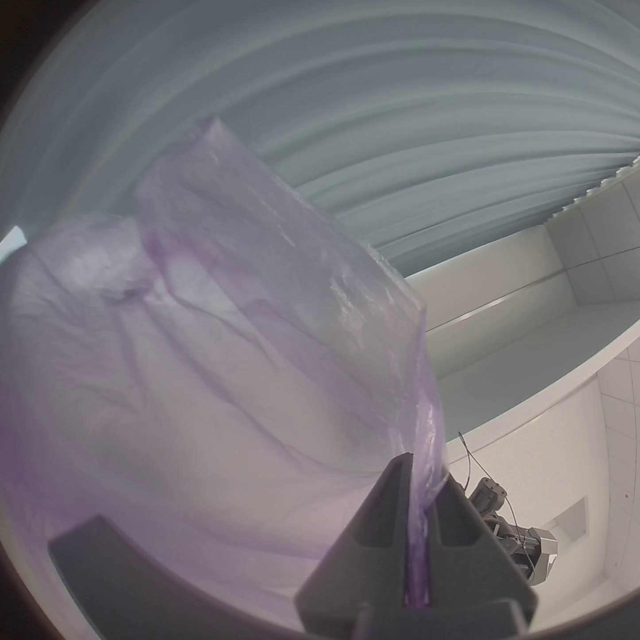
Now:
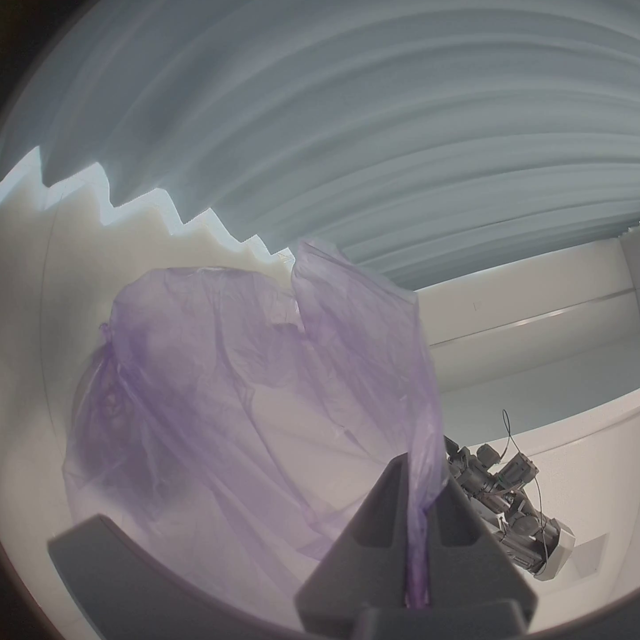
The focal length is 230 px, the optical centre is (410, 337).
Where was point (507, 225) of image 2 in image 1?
[434, 229]
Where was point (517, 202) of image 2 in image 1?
[442, 207]
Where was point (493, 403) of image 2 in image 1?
[448, 400]
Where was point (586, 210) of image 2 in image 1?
[510, 204]
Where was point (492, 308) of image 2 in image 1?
[433, 308]
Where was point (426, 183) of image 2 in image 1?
[346, 201]
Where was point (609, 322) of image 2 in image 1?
[546, 303]
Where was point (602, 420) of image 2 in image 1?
[554, 398]
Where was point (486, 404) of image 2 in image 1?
[442, 403]
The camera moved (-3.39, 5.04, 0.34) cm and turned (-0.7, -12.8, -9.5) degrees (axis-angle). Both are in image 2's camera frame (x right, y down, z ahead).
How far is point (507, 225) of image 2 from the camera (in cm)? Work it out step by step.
Match in image 1: (434, 229)
Lens distortion: too large to triangulate
Depth: about 112.3 cm
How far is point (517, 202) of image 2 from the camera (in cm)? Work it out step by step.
Match in image 1: (442, 207)
Lens distortion: too large to triangulate
Depth: about 91.4 cm
